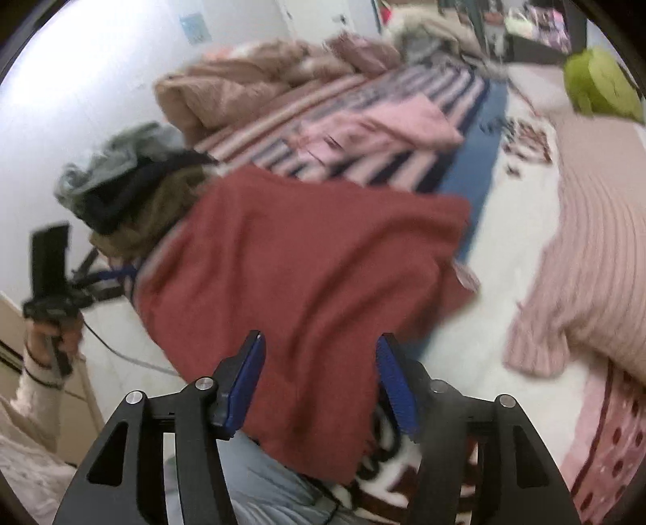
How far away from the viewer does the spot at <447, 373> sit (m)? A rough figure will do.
0.16 m
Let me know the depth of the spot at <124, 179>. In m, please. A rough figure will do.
0.30 m
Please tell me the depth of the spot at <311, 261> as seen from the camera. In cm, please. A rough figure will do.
22 cm
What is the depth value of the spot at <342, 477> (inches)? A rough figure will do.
5 in
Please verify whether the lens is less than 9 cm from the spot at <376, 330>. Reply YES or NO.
NO
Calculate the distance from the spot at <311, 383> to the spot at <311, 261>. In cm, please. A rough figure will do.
10 cm
